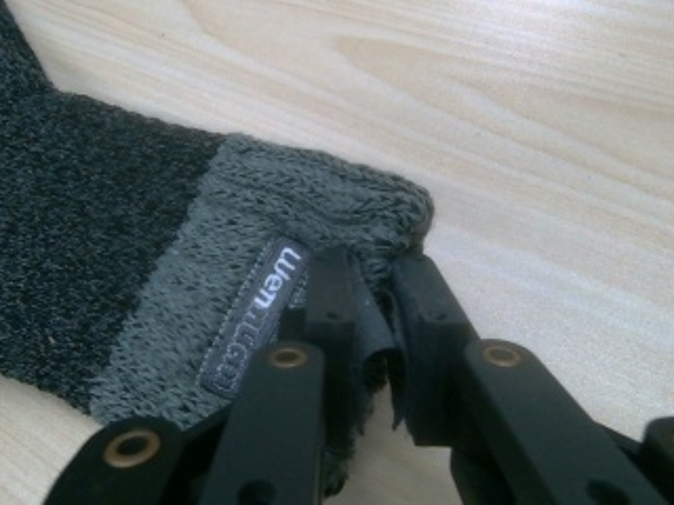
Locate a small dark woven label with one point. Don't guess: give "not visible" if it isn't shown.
x=253, y=316
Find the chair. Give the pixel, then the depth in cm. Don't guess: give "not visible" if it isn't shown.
not visible
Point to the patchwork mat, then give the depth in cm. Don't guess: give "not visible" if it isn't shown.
not visible
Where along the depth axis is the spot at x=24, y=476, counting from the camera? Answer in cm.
approx. 13.6cm
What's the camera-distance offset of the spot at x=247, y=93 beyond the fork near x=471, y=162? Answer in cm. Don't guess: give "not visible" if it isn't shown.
not visible
